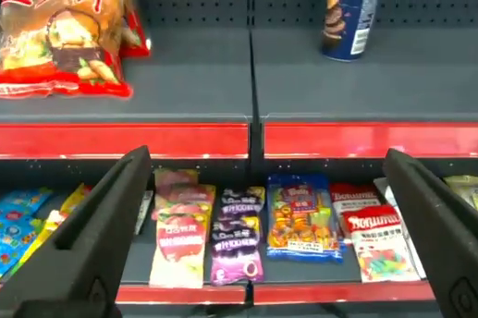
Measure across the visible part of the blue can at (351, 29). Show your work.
True span ≈ 5.9 cm
Opposite edges: (325, 26), (369, 31)
Span in pixels = √((369 − 325)² + (31 − 26)²) = 44 px
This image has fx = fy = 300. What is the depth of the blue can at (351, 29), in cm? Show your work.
Distance = focal length × true span / span in pixels = 300 × 5.9 / 44 = 40.2 cm
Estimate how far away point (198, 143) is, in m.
0.328
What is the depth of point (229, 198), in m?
0.738
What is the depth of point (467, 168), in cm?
78.9
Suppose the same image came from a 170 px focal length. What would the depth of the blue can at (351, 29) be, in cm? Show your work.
Distance = focal length × true span / span in pixels = 170 × 5.9 / 44 = 22.8 cm
